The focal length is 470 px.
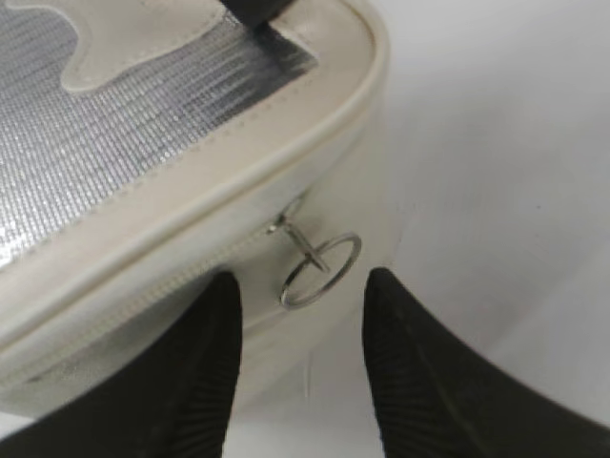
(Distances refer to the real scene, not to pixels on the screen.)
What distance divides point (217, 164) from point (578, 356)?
0.493ft

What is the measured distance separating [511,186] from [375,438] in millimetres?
117

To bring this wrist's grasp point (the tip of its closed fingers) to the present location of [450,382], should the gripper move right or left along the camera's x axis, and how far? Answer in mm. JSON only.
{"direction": "right", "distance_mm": 23}

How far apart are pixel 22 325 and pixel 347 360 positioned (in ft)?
0.43

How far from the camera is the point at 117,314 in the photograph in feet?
0.29

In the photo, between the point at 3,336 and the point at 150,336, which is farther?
the point at 150,336

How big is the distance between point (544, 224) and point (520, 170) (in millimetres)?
27

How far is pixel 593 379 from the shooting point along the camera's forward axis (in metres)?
0.16

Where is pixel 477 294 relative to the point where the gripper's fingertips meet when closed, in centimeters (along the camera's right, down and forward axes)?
(6.9, 0.7, 6.5)

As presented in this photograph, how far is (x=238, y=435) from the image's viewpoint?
18.4cm

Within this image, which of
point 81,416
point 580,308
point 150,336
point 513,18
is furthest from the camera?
point 513,18

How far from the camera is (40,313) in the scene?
81 millimetres

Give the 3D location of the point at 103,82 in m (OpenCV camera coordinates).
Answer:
(-0.052, -0.033, 0.120)

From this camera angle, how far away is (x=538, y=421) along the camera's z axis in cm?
6.1

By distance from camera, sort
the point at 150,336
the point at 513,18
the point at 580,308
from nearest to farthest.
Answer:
the point at 150,336, the point at 580,308, the point at 513,18

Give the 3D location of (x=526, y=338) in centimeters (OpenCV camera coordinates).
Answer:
(8.1, 4.7, 17.5)

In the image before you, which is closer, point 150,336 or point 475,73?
point 150,336

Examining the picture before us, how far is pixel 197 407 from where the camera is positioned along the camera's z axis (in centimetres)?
7.9

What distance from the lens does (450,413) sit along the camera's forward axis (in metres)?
0.06

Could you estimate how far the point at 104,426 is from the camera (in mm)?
62

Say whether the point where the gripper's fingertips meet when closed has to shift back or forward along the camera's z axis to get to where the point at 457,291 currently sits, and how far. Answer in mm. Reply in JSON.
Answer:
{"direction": "forward", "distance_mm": 68}

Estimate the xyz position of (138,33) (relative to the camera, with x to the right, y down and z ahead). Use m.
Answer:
(-0.046, -0.048, 0.128)

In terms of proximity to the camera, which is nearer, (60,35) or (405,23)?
(60,35)

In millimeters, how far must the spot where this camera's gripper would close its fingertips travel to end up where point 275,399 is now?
82

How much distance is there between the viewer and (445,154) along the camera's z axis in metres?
0.22

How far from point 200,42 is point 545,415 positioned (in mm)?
108

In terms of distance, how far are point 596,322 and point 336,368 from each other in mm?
97
